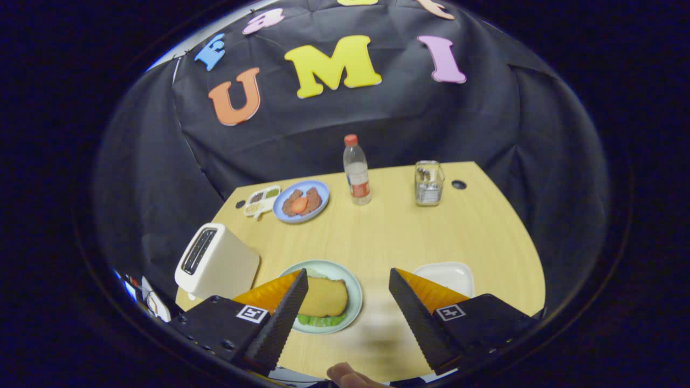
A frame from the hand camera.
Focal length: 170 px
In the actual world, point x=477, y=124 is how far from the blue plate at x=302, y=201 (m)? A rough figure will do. about 0.87 meters
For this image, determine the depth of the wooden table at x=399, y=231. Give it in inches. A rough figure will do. about 17 inches
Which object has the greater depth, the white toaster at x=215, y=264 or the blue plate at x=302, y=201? the blue plate
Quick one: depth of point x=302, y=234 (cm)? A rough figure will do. about 48 centimeters
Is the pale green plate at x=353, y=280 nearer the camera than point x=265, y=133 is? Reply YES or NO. YES
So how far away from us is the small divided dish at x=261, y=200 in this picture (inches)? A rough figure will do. about 25 inches
